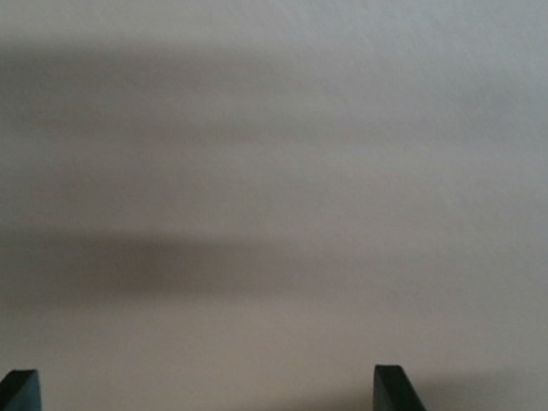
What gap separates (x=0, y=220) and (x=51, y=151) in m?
0.04

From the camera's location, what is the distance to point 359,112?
0.25 meters

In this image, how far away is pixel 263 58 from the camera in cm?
24.1

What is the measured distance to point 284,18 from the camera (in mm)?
237

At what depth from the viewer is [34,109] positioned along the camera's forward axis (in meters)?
0.23

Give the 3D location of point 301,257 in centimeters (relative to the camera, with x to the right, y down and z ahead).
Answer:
(1.3, 2.4, 27.1)

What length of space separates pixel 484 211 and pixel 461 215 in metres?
0.01

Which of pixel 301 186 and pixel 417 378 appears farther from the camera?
pixel 417 378

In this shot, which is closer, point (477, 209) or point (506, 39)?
point (506, 39)

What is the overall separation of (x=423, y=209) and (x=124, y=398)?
173mm

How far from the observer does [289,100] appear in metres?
0.25

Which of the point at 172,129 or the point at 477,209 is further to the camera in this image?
the point at 477,209

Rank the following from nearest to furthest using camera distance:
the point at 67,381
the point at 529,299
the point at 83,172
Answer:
the point at 83,172 → the point at 67,381 → the point at 529,299

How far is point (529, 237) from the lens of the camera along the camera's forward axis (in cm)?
28.6

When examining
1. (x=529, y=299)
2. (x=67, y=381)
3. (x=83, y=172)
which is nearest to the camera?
(x=83, y=172)

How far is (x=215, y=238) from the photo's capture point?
0.26 metres

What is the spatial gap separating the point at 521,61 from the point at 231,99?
0.437 feet

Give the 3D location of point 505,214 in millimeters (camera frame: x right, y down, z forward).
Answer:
(112, 4, 280)

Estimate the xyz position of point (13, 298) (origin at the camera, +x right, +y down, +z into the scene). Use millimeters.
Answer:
(-120, 43, 257)

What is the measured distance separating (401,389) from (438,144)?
0.15 metres

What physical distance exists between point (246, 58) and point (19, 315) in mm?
158

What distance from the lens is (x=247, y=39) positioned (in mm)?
237

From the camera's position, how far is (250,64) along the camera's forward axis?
24.1 cm
